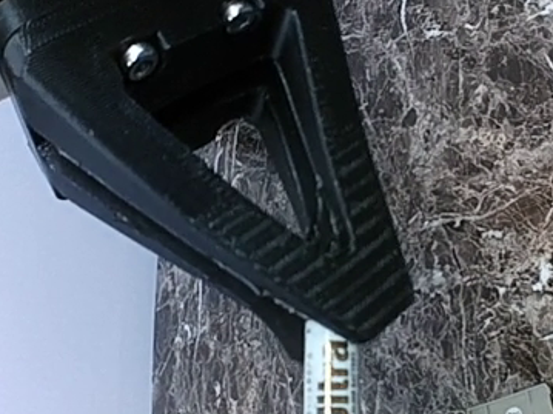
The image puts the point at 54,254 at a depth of 697 mm.
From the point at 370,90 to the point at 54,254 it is 494 mm.
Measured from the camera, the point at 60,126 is 83 mm away.
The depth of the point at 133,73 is 85 mm.
